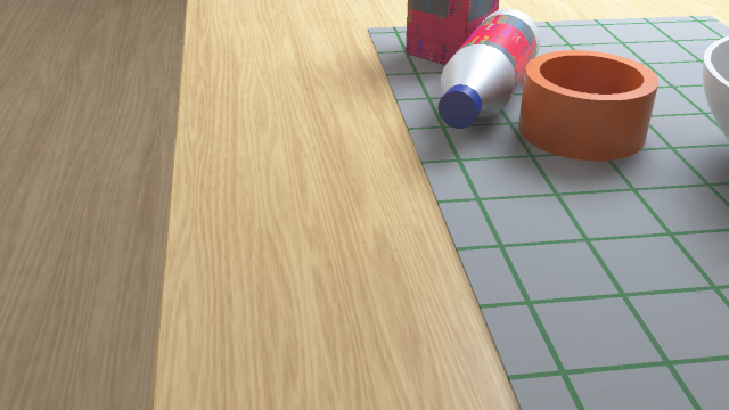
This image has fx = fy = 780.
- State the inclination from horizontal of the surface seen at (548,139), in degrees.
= 90
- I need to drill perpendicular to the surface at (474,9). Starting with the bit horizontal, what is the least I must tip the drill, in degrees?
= 0
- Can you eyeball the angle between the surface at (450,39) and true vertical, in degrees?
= 0
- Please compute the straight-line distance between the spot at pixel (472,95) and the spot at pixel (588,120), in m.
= 0.084
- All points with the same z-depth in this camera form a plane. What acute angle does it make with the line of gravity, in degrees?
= 32
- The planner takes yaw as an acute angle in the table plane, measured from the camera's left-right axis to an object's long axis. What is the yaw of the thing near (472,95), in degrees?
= 68
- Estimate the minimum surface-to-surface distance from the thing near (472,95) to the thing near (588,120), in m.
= 0.007
